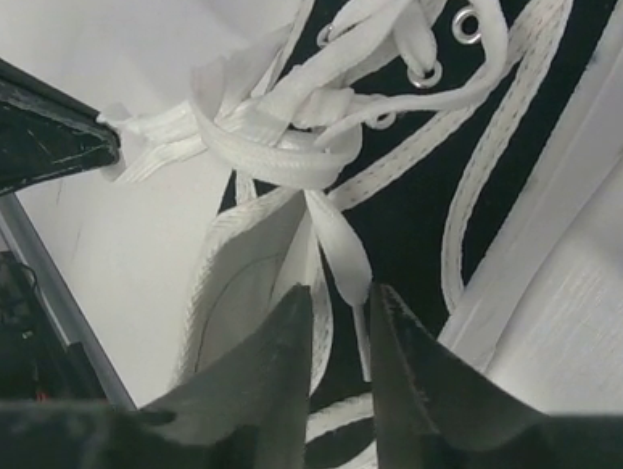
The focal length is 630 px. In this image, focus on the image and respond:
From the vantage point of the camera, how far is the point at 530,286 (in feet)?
0.61

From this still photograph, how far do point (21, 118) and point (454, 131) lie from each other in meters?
0.14

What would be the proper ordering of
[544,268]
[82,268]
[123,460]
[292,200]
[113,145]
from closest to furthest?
[123,460], [292,200], [544,268], [113,145], [82,268]

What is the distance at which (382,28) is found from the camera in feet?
0.48

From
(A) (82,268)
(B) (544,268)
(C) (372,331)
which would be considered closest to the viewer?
(C) (372,331)

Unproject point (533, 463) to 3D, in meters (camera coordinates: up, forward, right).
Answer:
(-0.013, 0.034, 0.012)

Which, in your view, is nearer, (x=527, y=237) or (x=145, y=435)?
(x=145, y=435)

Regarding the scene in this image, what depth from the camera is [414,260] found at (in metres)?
0.15

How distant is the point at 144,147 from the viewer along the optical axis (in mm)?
216

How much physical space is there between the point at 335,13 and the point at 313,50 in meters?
0.01

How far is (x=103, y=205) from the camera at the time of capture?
40.7cm

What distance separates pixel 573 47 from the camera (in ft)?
0.43

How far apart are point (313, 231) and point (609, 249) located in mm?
83

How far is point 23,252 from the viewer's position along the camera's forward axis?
53.4cm

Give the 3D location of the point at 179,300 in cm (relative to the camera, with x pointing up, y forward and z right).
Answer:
(-3.6, 34.7, -7.1)

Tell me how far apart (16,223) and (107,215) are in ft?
0.65

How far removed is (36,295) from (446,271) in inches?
17.37

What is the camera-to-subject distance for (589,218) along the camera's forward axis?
17.0 centimetres

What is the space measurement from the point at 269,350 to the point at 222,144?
57 mm

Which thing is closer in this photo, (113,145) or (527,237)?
(527,237)

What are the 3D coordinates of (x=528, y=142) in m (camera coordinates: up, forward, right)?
(0.021, 0.139, 0.049)

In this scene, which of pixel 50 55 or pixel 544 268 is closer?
pixel 544 268

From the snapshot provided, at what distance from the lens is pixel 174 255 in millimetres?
346
